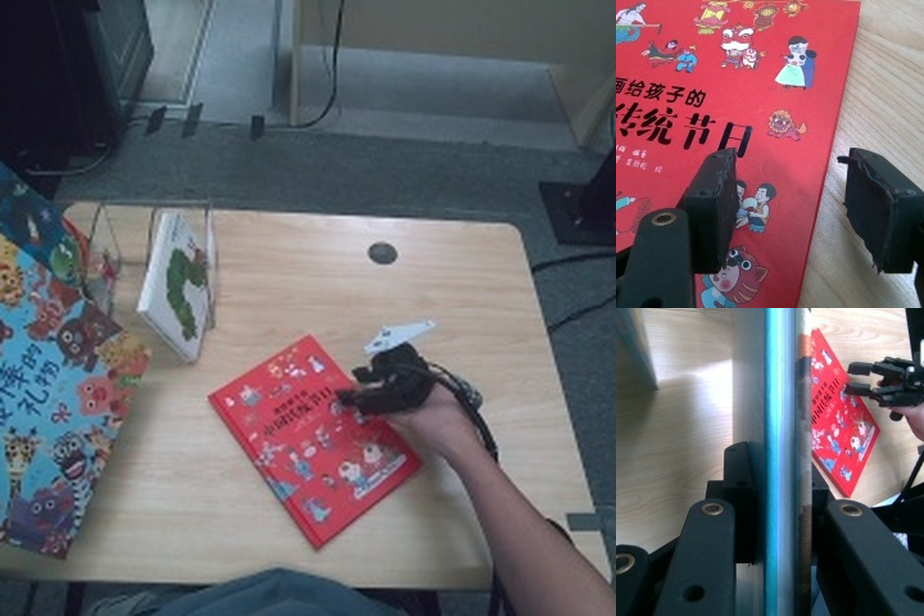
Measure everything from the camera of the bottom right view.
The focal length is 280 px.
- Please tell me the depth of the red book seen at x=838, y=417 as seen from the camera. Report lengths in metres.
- 0.508 m.
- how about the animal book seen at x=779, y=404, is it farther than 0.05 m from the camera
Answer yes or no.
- Yes.
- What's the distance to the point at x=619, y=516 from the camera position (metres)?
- 0.272 m.
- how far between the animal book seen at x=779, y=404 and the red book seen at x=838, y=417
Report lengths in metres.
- 0.457 m.
